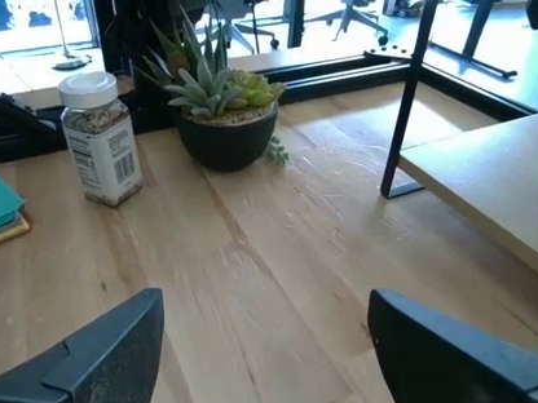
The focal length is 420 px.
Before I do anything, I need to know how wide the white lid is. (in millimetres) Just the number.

41

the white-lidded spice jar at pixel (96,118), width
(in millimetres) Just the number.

54

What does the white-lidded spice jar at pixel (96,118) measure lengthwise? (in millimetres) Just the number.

111

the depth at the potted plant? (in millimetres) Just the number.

368

